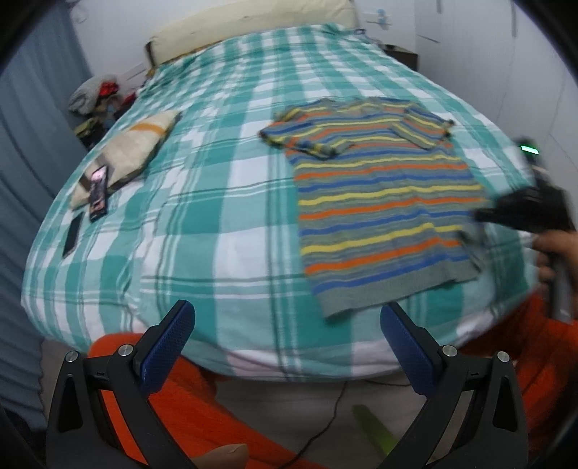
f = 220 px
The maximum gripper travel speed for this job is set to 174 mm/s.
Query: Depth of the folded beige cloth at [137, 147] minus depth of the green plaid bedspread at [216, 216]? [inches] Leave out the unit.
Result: 4.7
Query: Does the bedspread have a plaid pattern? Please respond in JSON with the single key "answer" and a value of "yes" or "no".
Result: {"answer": "yes"}
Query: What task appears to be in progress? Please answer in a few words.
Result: Folding a striped garment
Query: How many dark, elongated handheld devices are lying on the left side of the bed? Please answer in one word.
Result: Two
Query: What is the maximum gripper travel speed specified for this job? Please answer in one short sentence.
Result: The maximum gripper travel speed is 174 mm/s.
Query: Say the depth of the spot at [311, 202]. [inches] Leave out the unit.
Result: 13.1
